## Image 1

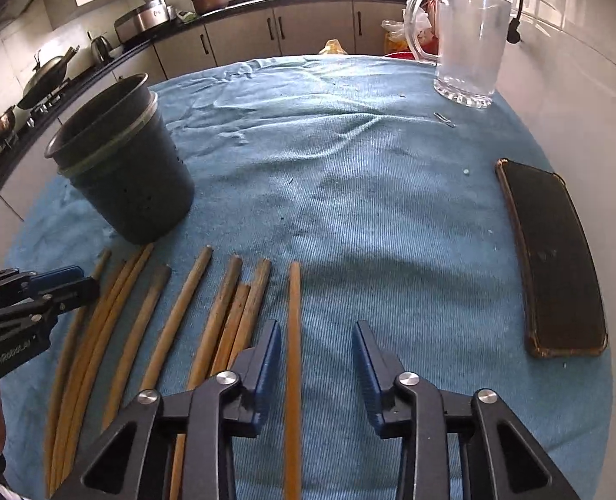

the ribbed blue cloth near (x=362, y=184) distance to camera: 17.9 cm
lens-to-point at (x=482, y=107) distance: 23.6 cm
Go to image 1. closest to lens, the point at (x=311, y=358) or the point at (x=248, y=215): The point at (x=311, y=358)
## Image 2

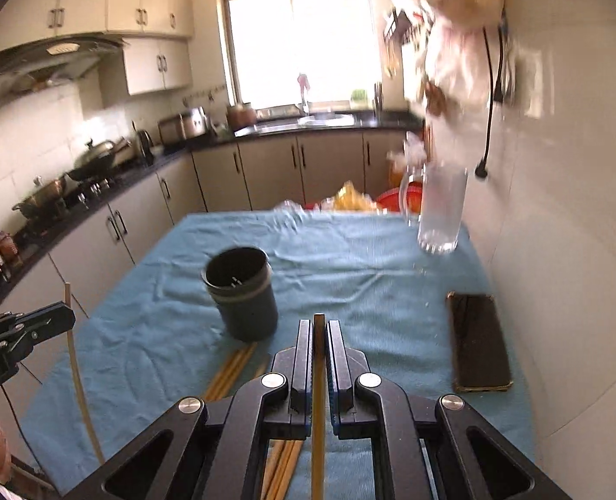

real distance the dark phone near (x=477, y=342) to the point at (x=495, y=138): 49.9 cm
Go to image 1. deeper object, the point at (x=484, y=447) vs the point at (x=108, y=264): The point at (x=108, y=264)
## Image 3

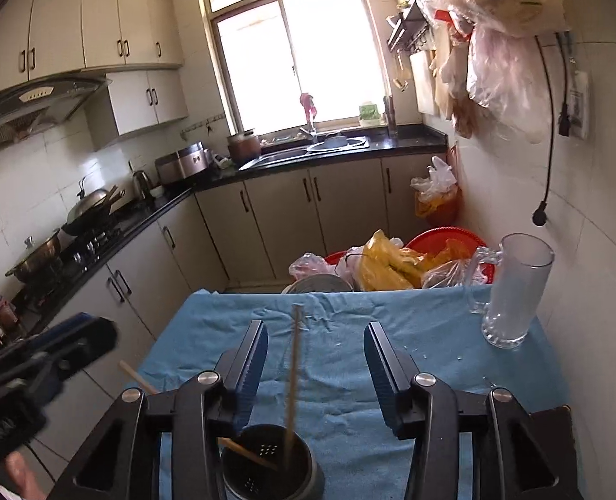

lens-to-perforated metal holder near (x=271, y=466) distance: 18.1 cm
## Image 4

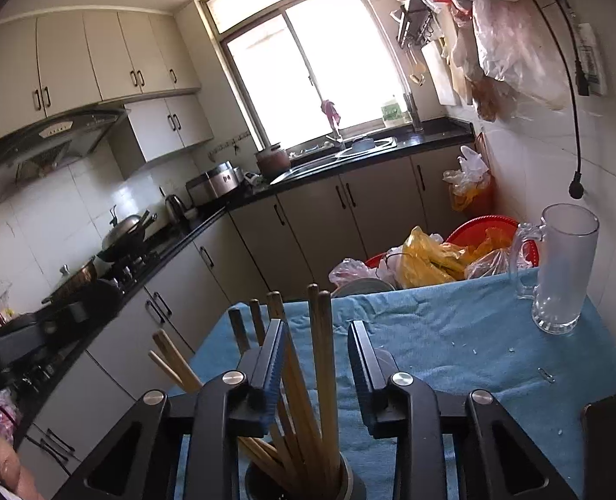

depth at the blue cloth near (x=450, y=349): 29.7 cm
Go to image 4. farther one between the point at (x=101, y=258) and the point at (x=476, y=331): The point at (x=101, y=258)
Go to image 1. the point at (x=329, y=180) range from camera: 18.4 cm
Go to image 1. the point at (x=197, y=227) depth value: 17.5 cm
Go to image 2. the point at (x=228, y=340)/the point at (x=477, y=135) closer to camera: The point at (x=228, y=340)
